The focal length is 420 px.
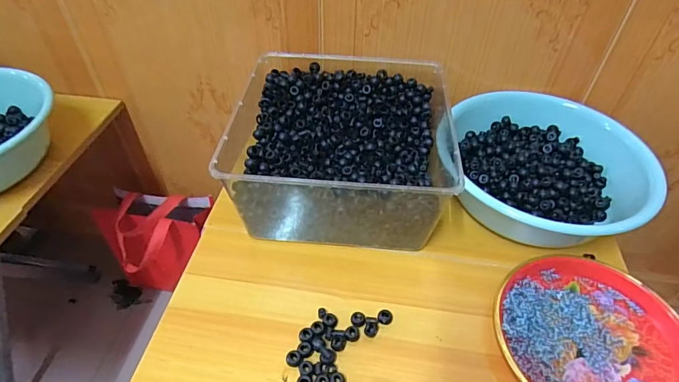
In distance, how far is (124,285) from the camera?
40.93 inches

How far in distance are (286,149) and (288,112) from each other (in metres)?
0.06

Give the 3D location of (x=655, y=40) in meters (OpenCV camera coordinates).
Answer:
(0.432, -0.206, 0.568)

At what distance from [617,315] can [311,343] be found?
1.226 feet

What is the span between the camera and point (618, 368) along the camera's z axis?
46.6cm

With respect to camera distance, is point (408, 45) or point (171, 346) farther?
point (408, 45)

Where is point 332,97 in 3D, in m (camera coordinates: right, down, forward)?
(-0.011, -0.144, 0.639)

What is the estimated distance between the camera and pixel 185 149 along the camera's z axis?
856 millimetres

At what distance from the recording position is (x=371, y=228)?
1.753 feet

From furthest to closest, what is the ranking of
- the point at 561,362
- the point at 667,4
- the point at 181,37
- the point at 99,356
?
the point at 99,356 > the point at 181,37 > the point at 667,4 > the point at 561,362

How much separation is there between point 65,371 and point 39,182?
515 millimetres

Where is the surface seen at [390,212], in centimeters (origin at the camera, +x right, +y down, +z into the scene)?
(6.2, 2.7, 51.1)

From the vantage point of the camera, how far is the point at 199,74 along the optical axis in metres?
0.73

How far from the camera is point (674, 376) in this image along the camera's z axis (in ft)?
1.50

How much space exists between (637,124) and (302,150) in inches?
21.19

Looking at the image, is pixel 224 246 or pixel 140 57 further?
pixel 140 57

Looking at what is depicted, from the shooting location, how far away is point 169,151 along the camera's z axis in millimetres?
870

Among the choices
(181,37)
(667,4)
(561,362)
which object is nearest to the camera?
(561,362)

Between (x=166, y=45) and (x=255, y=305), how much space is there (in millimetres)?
464

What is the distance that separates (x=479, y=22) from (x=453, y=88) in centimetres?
11.7

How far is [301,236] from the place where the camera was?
1.858 ft

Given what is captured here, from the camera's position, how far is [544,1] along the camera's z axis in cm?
56.0

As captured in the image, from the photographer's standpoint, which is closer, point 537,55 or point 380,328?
point 380,328
